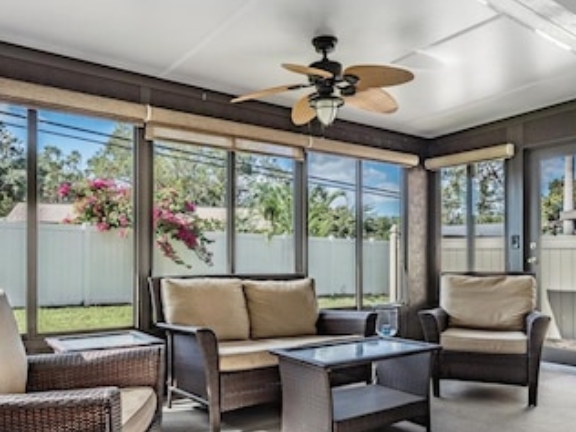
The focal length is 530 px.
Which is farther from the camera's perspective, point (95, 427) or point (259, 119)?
point (259, 119)

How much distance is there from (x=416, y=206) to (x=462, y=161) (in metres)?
0.72

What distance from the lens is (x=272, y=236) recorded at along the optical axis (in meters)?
5.01

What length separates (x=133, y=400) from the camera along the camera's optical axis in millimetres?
2091

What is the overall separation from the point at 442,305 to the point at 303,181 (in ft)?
5.78

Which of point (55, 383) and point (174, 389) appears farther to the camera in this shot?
point (174, 389)

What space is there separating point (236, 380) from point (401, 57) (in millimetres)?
2554

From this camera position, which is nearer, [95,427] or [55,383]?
[95,427]

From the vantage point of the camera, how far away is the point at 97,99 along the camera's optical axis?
405 cm

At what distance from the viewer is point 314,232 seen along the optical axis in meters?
5.35

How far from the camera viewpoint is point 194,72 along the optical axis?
4.29 meters

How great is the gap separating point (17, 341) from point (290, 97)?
3304mm

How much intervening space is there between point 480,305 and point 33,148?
3586mm

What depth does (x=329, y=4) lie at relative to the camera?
10.4ft

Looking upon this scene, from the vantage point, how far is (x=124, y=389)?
2233mm

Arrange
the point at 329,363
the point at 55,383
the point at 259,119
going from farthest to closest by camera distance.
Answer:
the point at 259,119, the point at 329,363, the point at 55,383

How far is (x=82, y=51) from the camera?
395 centimetres

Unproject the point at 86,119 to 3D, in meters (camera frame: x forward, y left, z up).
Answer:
(4.12, 1.49, 0.70)

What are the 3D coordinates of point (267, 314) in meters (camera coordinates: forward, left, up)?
(4.05, 0.15, -0.77)

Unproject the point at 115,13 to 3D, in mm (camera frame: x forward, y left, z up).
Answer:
(3378, 1028, 1205)

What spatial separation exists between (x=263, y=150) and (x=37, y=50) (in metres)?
1.91

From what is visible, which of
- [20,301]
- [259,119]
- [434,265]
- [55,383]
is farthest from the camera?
[434,265]

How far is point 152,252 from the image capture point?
4.30 meters
